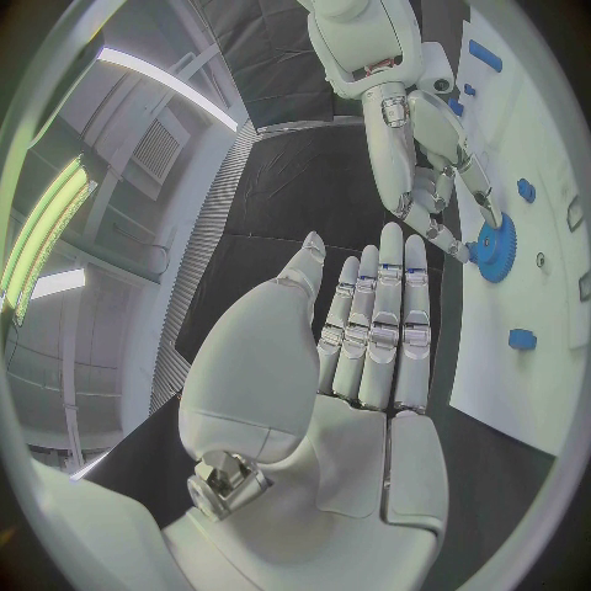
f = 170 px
Compute the depth difference, pixel 325,142 minus pixel 353,186. Report lengths in centimetres. Tell me briefly. Answer: 11.4 centimeters more distance.
How far from pixel 254,112 is pixel 152,269, in centimetres? Tell me briefly. Answer: approx 151.0 centimeters
If I'm looking through this camera, how far away is pixel 254,112, in centimetres? Answer in a sentence. Answer: Pixel 254,112 sits about 88.3 centimeters away.
Based on this photo, what's the distance between pixel 241,262 and pixel 262,175, in centimetres? Answer in a sentence. Answer: The distance is about 50.3 centimeters.
